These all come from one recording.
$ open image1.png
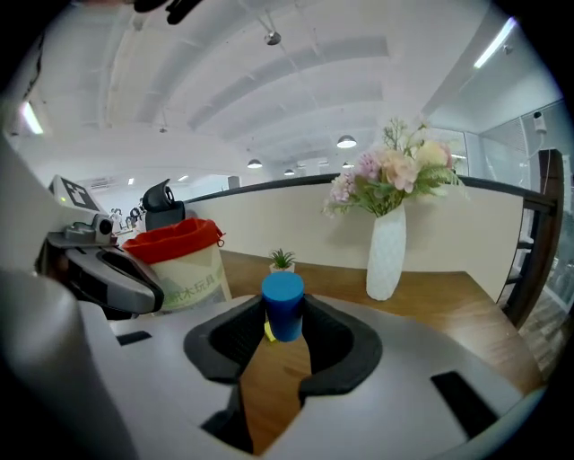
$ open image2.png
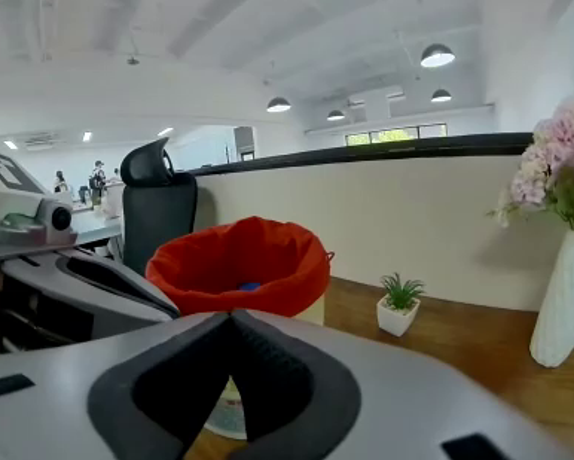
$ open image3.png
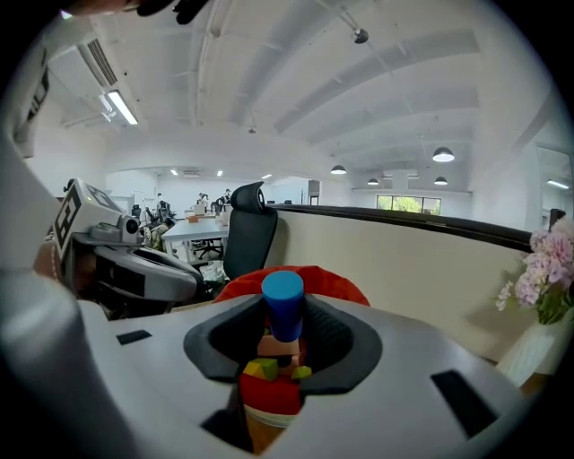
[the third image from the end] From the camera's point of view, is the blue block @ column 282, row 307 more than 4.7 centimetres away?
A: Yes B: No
A
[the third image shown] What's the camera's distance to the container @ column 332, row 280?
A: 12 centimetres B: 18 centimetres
B
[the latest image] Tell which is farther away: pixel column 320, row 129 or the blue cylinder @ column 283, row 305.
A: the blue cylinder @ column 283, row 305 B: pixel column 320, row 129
B
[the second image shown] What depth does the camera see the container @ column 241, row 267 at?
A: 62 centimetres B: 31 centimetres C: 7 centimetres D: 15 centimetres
B
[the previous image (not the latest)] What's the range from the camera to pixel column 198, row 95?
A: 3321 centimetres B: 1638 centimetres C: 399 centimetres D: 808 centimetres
C
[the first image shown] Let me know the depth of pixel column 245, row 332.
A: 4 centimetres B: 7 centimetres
B
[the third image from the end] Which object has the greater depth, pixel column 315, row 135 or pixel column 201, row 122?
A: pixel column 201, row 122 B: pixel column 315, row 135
B
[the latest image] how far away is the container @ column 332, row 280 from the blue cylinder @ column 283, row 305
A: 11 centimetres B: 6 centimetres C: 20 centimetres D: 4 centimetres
A
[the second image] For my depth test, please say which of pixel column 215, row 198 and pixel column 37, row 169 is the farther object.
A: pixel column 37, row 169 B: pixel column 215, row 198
A
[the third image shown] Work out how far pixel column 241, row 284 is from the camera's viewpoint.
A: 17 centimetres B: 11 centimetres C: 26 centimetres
A
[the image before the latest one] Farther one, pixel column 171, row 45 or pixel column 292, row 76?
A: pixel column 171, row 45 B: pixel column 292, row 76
B
